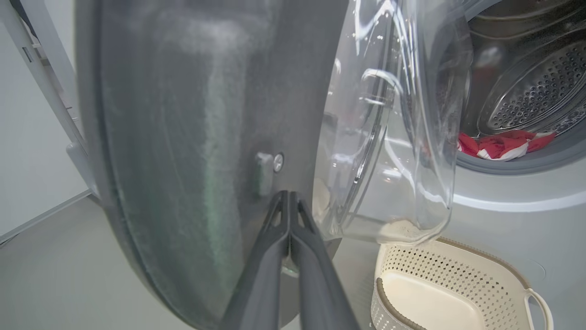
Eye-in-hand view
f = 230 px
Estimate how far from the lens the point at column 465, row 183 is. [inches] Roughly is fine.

About 17 in

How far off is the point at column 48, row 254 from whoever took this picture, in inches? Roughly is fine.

About 21 in

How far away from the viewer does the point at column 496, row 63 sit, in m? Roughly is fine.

About 0.35 m

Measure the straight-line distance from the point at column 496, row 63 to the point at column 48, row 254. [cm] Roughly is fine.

About 106 cm

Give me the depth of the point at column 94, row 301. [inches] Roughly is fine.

About 18 in

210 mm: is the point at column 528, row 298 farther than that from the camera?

Yep

